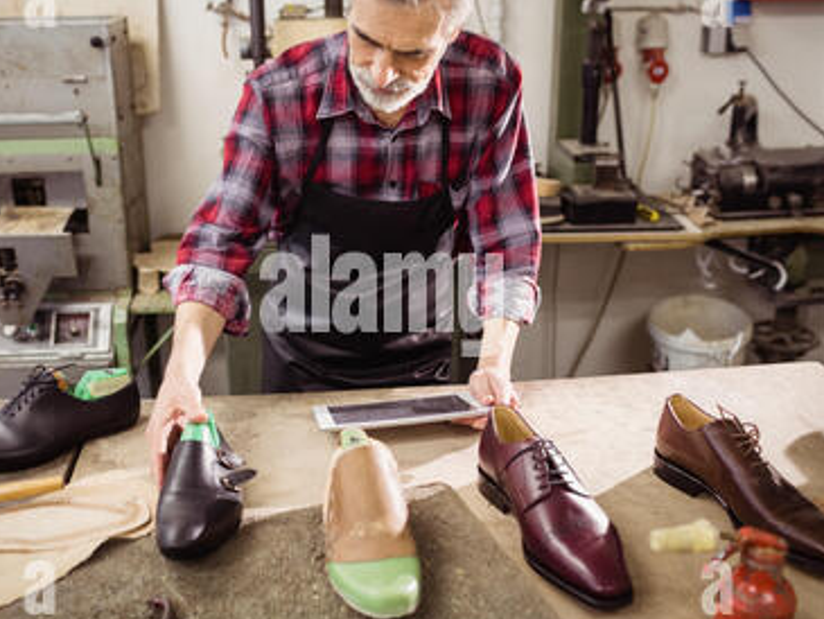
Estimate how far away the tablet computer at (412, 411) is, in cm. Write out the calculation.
Edge pixels: (316, 423), (487, 407)
True size parallel to the image plane ≈ 32.7 cm
Apparent size = √((487 − 316)² + (423 − 407)²) = 172 px
Focal length ≈ 860 px
Depth = focal length × true size ÷ apparent size = 860 × 32.7 ÷ 172 = 163.5 cm
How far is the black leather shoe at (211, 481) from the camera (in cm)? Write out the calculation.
Edge pixels: (212, 419), (186, 560)
True size parallel to the image plane ≈ 21.1 cm
Apparent size = √((212 − 186)² + (560 − 419)²) = 143 px
Depth = focal length × true size ÷ apparent size = 860 × 21.1 ÷ 143 = 126.9 cm
